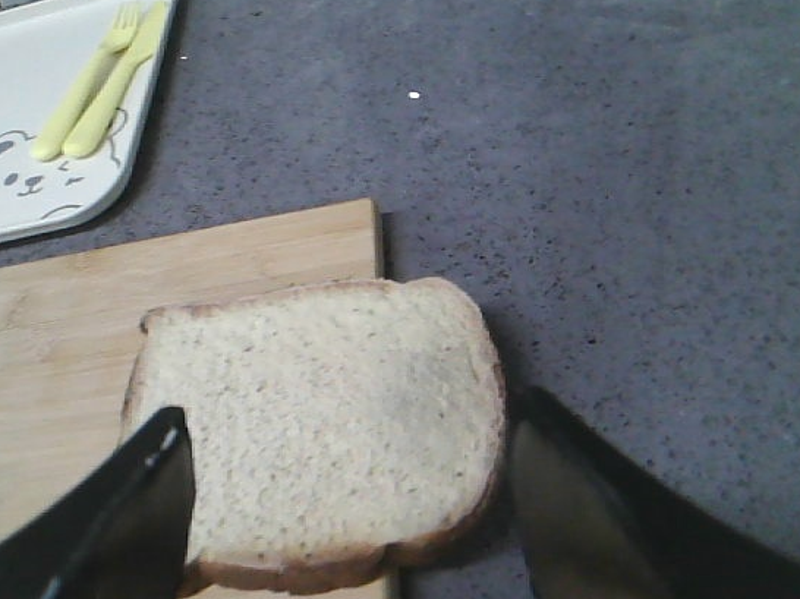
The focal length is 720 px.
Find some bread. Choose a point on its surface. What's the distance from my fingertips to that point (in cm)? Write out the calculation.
Where the fingertips would meet: pixel (361, 452), depth ≈ 11.7 cm
Bread: pixel (342, 403), depth ≈ 24.5 cm
Forward = object depth − fingertip depth = 24.5 − 11.7 = 12.8 cm
Right of the fingertips ≈ -0.3 cm
Down from the fingertips ≈ 1.9 cm
Distance = √(forward² + right² + down²) = √(12.8² + (-0.3)² + 1.9²) = 12.9 cm
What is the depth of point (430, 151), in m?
0.366
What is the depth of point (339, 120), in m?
0.402
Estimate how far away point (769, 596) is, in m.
0.061
